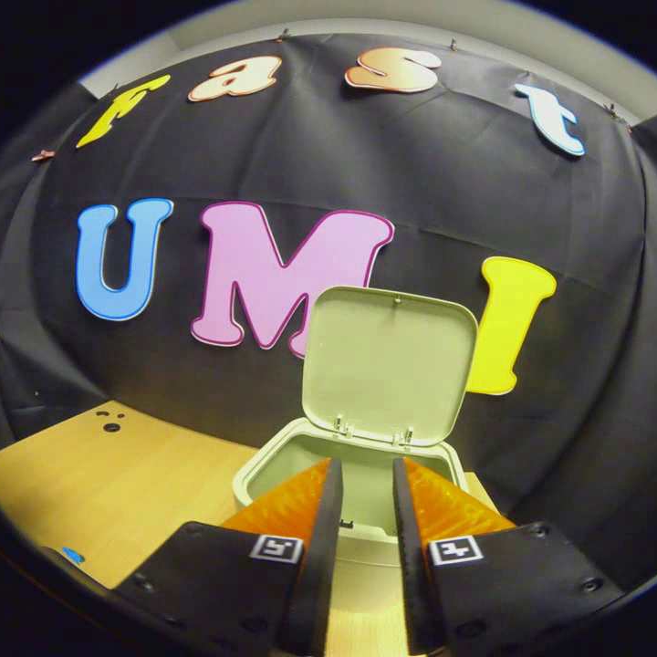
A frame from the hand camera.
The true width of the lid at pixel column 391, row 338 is 188 mm.
